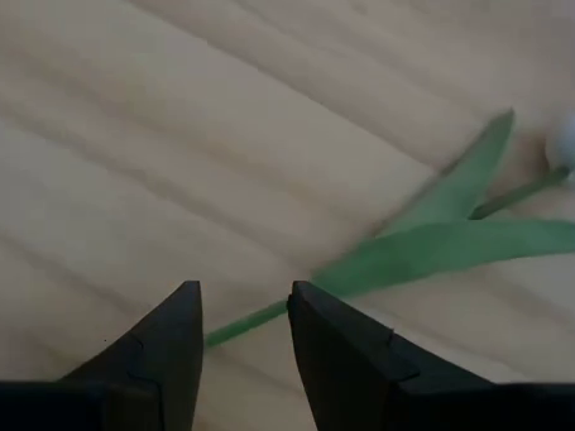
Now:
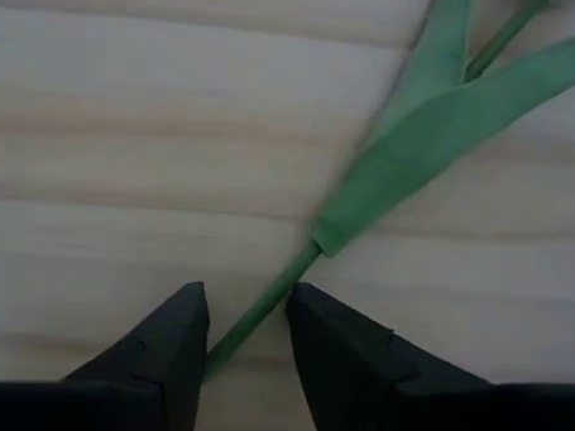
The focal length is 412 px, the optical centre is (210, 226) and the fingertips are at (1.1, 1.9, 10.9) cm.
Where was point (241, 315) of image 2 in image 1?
[239, 317]
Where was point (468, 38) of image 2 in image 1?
[485, 187]
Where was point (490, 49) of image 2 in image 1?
[498, 202]
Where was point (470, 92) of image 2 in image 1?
[470, 229]
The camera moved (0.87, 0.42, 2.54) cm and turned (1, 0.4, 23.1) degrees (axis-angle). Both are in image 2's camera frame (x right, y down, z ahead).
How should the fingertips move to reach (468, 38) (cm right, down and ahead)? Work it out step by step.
Same point in image 1: (485, 187)
Lens distortion: small
Corrected for the turn = (485, 187) rotated by (-1, -0.4, -23.1) degrees = (444, 91)
Shift in y = 91 - 38 = 53 px
Pixels from centre = 91 - 226 = -135 px
Depth = (focal length * move down - pixels from centre * move ahead) / shift = (412 * 0.42 - (-135) * 2.54) / 53 = (173.04 - (-342.9)) / 53 = 515.94 / 53 = 9.7 cm
Right of the camera = (x - centre x) * depth / focal length = (468 - 210) * 9.7 / 412 = 6.1 cm
Down from the camera = (y - centre y) * depth / focal length = (38 - 226) * 9.7 / 412 = -4.4 cm
From the fingertips = (right, down, depth) - fingertips = (6.1, -4.4, 9.7) - (1.1, 1.9, 10.9) = (5.0, -6.3, -1.2) cm
Is that point where the fingertips would close? no
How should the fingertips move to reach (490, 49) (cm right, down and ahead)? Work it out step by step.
Same point in image 1: (498, 202)
Lens distortion: small
Corrected for the turn = (498, 202) rotated by (-1, -0.4, -23.1) degrees = (462, 100)
Shift in y = 100 - 49 = 51 px
Pixels from centre = 100 - 226 = -126 px
Depth = (focal length * move down - pixels from centre * move ahead) / shift = (412 * 0.42 - (-126) * 2.54) / 51 = (173.04 - (-320.04)) / 51 = 493.08 / 51 = 9.7 cm
Right of the camera = (x - centre x) * depth / focal length = (490 - 210) * 9.7 / 412 = 6.6 cm
Down from the camera = (y - centre y) * depth / focal length = (49 - 226) * 9.7 / 412 = -4.2 cm
From the fingertips = (right, down, depth) - fingertips = (6.6, -4.2, 9.7) - (1.1, 1.9, 10.9) = (5.5, -6.1, -1.2) cm
Is that point where the fingertips would close? no
